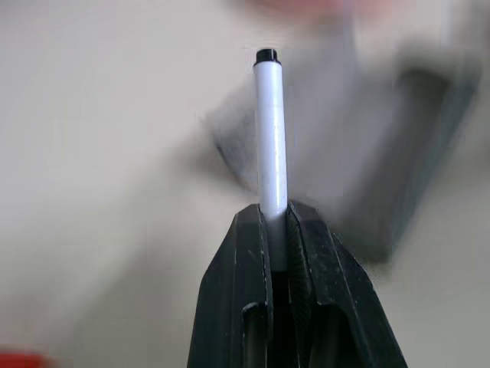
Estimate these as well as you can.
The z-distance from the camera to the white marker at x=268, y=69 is 9.1 centimeters.
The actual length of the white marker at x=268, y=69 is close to 6.6 centimeters.
